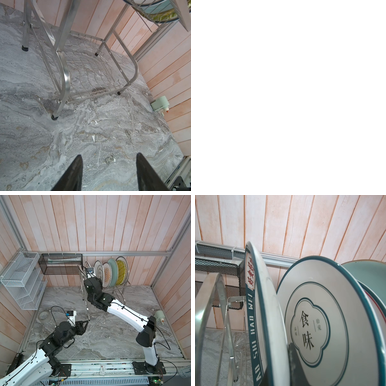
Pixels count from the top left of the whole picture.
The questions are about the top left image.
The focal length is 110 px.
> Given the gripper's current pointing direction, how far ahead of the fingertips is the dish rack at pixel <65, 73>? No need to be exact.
roughly 14 cm
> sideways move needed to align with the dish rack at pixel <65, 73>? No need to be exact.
left by 8 cm
